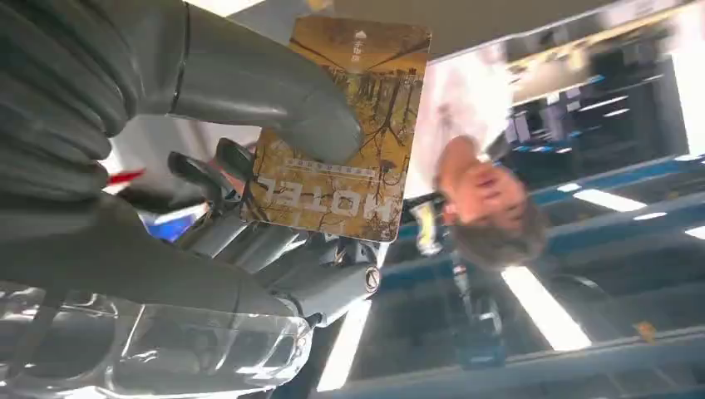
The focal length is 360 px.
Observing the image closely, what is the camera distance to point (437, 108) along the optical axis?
0.86m

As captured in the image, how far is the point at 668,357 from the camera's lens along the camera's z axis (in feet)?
6.62

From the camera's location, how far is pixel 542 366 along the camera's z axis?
207.9 cm

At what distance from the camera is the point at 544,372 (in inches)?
82.24

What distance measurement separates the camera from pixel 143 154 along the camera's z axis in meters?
1.29

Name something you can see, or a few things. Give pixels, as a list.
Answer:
- brown-gold hotel card (367, 141)
